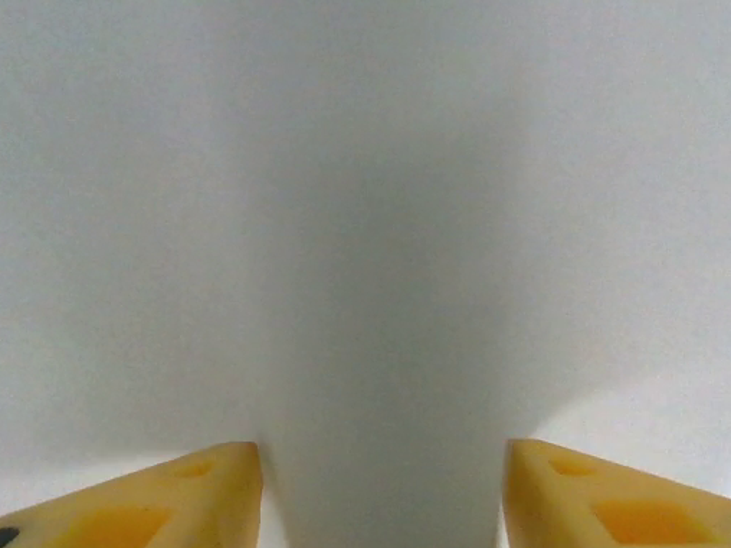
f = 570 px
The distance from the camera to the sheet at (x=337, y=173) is 85 mm.
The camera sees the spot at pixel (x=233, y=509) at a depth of 81 mm.
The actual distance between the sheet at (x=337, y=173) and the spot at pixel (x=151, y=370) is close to 45 mm.
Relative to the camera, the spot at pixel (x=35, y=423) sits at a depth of 96 mm.
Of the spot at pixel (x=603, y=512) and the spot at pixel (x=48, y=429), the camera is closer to the spot at pixel (x=603, y=512).
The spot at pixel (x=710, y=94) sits 85 mm from the camera.
